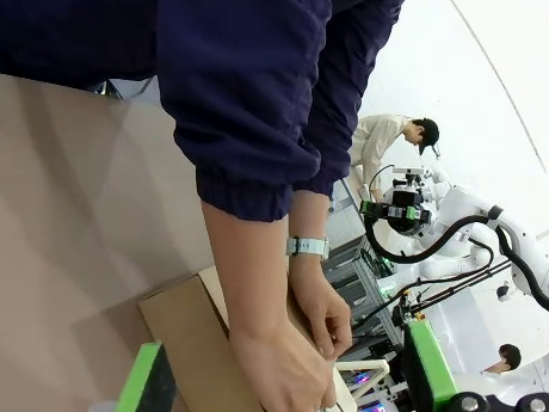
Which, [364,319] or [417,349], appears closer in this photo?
[417,349]

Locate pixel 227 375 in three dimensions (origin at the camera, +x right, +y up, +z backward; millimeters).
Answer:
(-49, -175, -423)

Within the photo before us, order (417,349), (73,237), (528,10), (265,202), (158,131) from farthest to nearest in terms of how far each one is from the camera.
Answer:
(528,10) → (158,131) → (73,237) → (265,202) → (417,349)

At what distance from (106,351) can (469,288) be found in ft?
8.866

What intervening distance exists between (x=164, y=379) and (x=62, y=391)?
236mm

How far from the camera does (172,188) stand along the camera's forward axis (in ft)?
2.064

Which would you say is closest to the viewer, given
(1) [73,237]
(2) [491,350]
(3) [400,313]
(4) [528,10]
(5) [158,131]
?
(1) [73,237]

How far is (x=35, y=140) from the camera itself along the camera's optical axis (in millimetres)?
406

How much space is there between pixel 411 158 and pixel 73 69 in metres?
3.772

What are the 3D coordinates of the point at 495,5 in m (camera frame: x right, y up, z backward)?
(2.144, 1.971, -3.540)

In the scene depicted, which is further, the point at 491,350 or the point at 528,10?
the point at 528,10

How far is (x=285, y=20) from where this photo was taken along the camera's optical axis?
0.298 m

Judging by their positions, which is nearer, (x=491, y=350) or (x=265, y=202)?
(x=265, y=202)

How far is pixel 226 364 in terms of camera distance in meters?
0.423

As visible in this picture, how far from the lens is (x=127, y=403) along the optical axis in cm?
11.1

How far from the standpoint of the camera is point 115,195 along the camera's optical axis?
49.7 cm

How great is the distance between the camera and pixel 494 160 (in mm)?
3704

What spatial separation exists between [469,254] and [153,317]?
2.330 m

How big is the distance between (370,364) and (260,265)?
1.272m

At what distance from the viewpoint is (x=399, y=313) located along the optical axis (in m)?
2.610

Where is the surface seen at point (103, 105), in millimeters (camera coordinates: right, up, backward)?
(-235, 138, -554)

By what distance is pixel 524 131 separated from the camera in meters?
3.578

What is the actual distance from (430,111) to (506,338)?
7.062 feet
